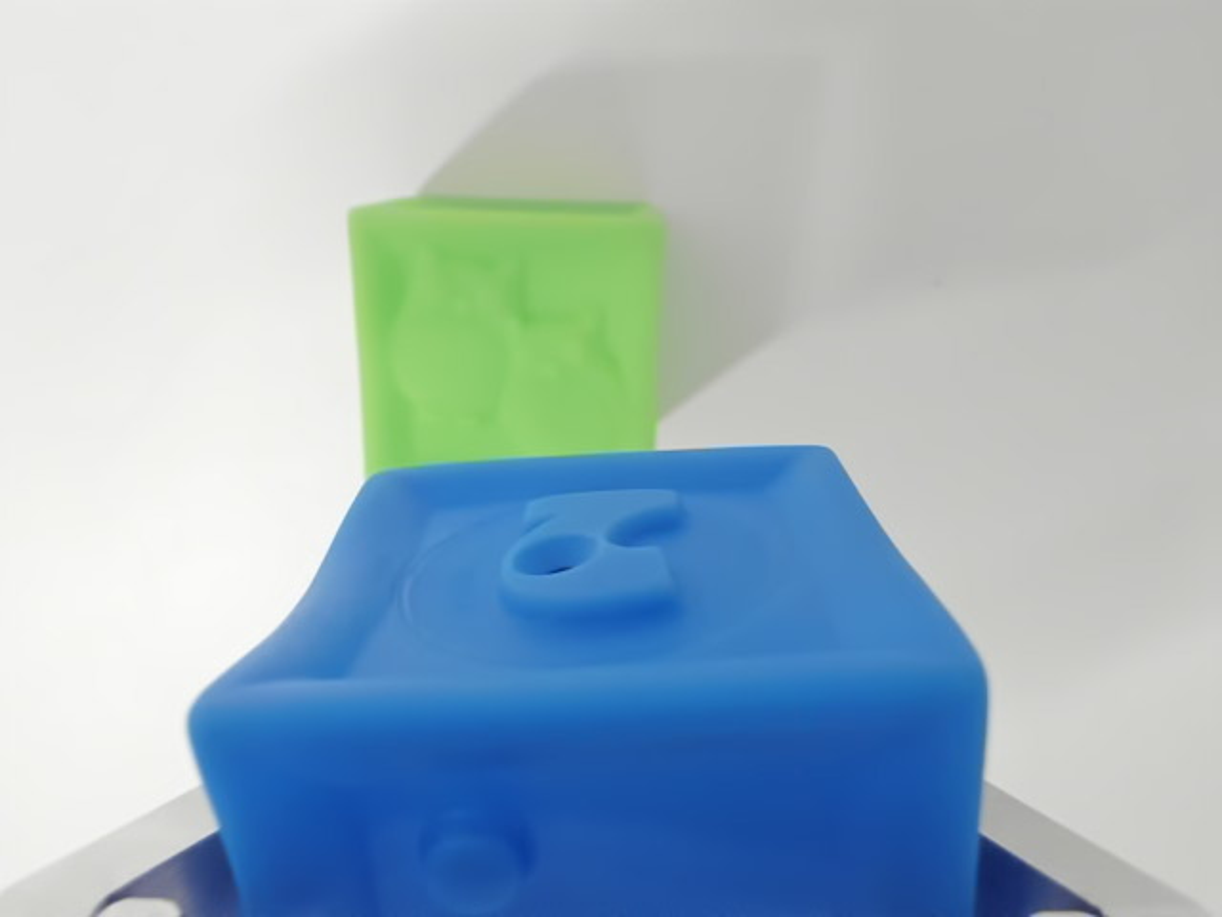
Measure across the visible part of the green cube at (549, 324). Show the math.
Actual span: about 5.4 cm
Endpoints: (359, 337), (658, 317)
Span in the image = sqrt((658 - 359)^2 + (337 - 317)^2) = 300 px
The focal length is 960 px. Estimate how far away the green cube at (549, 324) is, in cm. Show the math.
Distance from the camera = focal length * actual span / span in the image = 960 * 5.4 / 300 = 17.3 cm
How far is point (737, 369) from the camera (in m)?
0.227
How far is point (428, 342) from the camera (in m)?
0.174
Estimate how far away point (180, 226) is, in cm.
21.8
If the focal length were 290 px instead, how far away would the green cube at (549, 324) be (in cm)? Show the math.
Distance from the camera = focal length * actual span / span in the image = 290 * 5.4 / 300 = 5.2 cm
